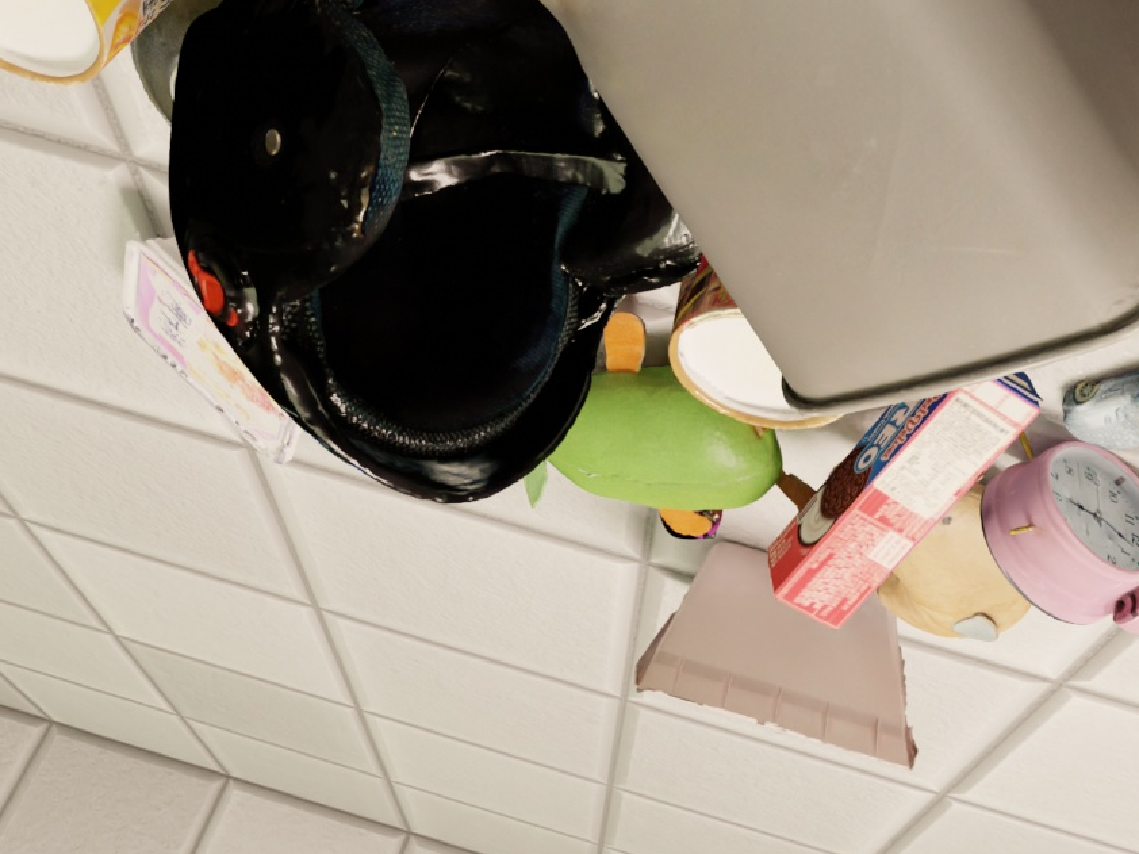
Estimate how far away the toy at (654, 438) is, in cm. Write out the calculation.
Edges: (593, 381), (784, 484)
Actual span ≈ 15.4 cm
Span in pixels = sqrt((784 - 593)^2 + (484 - 381)^2) = 217 px
Focal length ≈ 1240 px
Depth = focal length * actual span / span in pixels = 1240 * 15.4 / 217 = 88.0 cm
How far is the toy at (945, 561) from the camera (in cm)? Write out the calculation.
Edges: (985, 486), (880, 600)
Actual span ≈ 11.3 cm
Span in pixels = sqrt((985 - 880)^2 + (600 - 486)^2) = 155 px
Depth = focal length * actual span / span in pixels = 1240 * 11.3 / 155 = 90.4 cm
